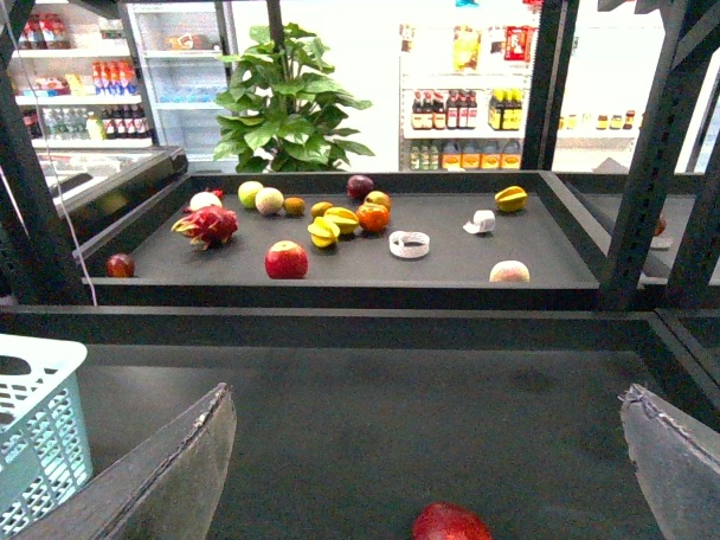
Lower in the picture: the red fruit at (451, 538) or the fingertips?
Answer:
the red fruit at (451, 538)
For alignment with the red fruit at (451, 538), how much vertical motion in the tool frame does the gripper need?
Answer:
15.2 inches down
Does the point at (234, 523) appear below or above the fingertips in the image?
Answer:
below
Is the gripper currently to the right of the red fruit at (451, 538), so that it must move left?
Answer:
no
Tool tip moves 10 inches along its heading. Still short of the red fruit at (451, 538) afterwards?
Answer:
no
